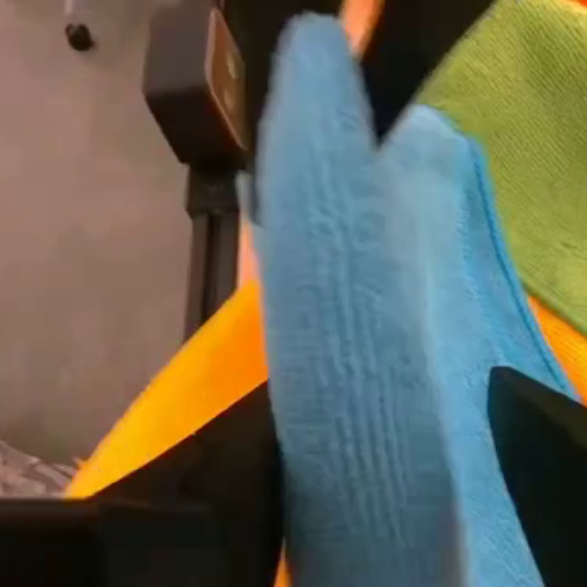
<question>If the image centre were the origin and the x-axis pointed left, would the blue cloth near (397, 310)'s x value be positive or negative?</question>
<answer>Negative.</answer>
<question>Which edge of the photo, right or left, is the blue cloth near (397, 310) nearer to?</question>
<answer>Right.</answer>
